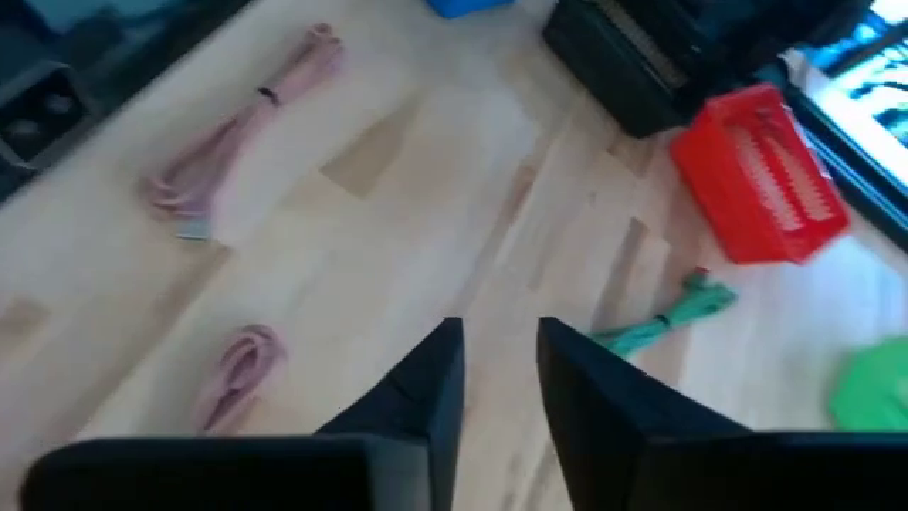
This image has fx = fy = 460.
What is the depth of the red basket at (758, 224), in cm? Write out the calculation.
Actual size ≈ 15.3 cm
Edges: (712, 100), (803, 262)
Size in pixels = sqrt((803 - 712)^2 + (262 - 100)^2) = 186 px
Depth = focal length * actual size / size in pixels = 460 * 15.3 / 186 = 37.8 cm
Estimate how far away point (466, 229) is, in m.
0.318
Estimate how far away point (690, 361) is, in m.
0.364
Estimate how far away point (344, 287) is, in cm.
27.3
